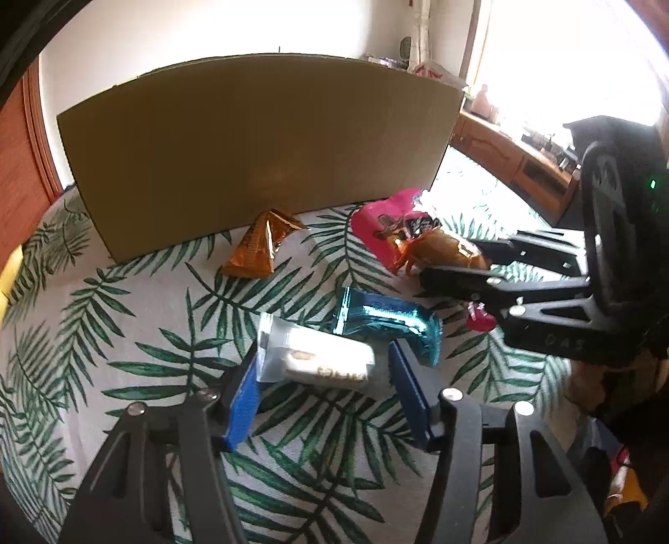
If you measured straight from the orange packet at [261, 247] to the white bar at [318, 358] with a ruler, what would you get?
7.7 cm
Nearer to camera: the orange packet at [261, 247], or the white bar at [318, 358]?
the white bar
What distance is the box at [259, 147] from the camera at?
13.9 cm
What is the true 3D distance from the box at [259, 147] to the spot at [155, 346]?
13.2 cm
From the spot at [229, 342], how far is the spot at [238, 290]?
3.5 cm
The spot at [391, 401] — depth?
11.5 cm
